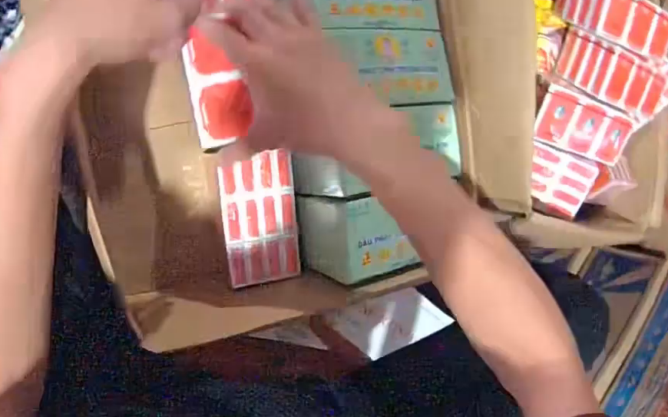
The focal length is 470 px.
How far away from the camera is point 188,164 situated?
47.7cm

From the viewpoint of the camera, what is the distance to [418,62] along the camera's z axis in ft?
1.407

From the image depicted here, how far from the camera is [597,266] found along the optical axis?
34.43 inches

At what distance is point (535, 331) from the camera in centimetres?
29.8

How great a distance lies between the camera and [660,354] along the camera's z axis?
0.679 metres
